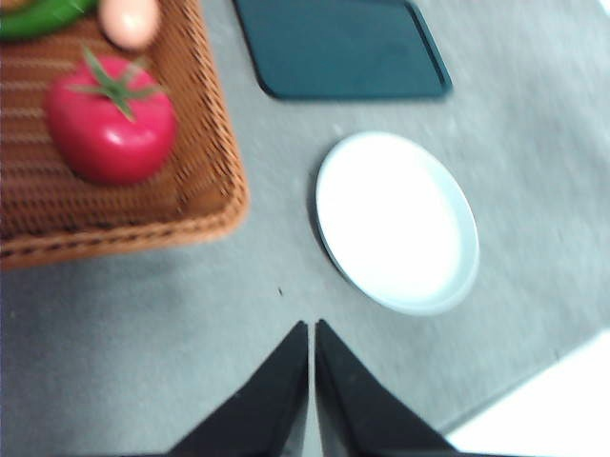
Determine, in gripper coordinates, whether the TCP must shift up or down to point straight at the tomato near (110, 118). Up.
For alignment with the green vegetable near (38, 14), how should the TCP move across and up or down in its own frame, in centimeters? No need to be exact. Left by 20 centimeters / up by 11 centimeters.
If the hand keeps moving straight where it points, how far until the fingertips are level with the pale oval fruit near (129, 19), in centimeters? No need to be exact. 27 centimeters.
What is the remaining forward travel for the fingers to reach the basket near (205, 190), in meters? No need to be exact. 0.20 meters.
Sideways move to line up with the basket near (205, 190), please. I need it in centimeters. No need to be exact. Left by 8 centimeters.
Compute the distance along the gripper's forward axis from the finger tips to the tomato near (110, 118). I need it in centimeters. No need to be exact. 16 centimeters.
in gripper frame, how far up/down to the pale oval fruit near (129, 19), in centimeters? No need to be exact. Up by 11 centimeters.
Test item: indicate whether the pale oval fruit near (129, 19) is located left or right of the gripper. Left.
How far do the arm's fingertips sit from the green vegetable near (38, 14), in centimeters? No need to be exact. 33 centimeters.
